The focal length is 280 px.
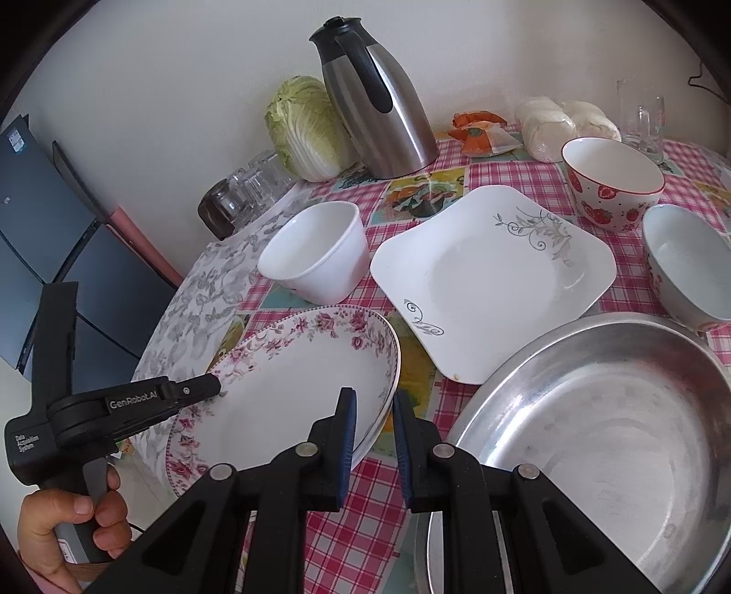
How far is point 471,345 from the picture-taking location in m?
0.188

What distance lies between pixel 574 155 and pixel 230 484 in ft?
1.164

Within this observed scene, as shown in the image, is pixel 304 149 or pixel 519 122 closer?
pixel 519 122

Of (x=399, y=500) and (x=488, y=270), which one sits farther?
(x=488, y=270)

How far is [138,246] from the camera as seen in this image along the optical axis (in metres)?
1.066

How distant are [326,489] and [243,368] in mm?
188

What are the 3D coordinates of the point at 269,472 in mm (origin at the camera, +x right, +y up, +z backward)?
(-28, -41, -66)

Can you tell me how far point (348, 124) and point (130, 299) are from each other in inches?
53.24

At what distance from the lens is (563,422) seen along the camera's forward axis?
0.139m

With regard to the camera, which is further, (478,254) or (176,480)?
(478,254)

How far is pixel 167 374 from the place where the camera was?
372mm

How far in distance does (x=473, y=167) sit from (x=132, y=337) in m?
1.513

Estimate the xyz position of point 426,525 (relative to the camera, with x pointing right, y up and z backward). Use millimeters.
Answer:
(29, -106, -116)

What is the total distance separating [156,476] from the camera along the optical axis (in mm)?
257

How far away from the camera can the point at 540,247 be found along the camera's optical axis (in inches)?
8.23

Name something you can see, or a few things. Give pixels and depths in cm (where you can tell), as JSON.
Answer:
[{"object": "square white dish", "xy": [494, 278], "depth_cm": 21.9}, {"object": "wide metal pan", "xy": [593, 437], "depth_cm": 12.3}, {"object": "strawberry bowl", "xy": [611, 183]}]

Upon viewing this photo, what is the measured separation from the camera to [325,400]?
0.603 ft

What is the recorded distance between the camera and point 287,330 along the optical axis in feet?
0.750
